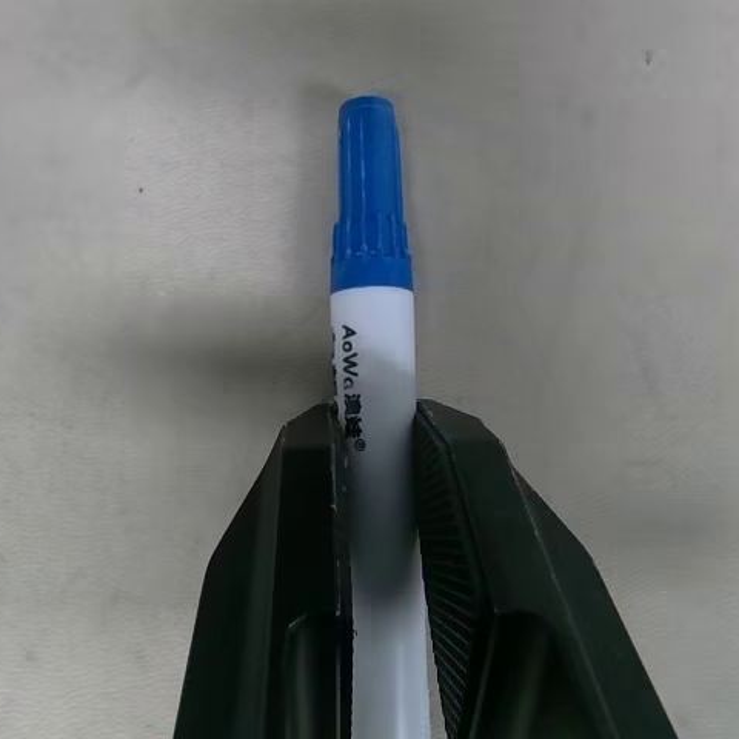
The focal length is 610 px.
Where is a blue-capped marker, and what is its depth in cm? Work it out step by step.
Pixel: (371, 254)
Endpoints: (341, 419), (414, 417)
Apparent size = √((414 − 341)² + (419 − 417)²) = 73 px
Physical size ≈ 1.1 cm
Depth = focal length × physical size ÷ apparent size = 610 × 1.1 ÷ 73 = 9.2 cm
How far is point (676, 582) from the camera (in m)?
0.102
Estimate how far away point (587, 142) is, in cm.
10.7
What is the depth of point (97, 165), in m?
0.104
